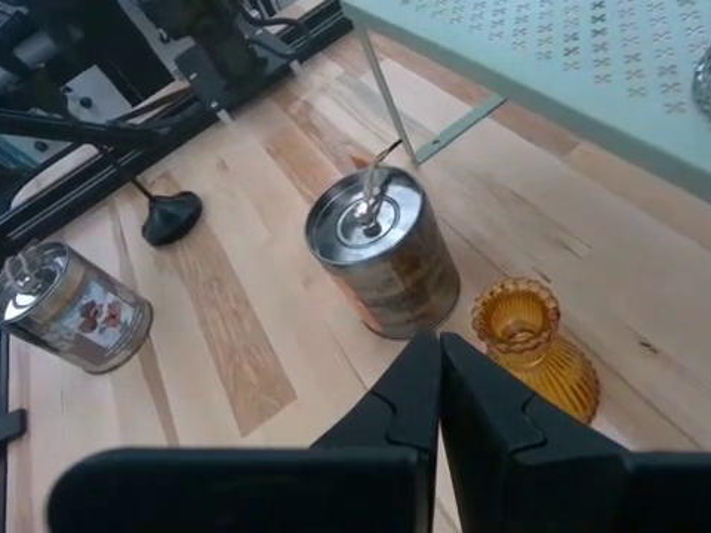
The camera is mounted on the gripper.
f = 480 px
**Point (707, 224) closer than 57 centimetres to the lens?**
yes

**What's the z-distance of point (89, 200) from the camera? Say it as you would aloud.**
sixty centimetres

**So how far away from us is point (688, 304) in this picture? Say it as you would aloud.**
twenty-six centimetres

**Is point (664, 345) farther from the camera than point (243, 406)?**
no

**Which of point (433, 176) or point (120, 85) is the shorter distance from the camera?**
point (433, 176)

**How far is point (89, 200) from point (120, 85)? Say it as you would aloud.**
forty-five centimetres

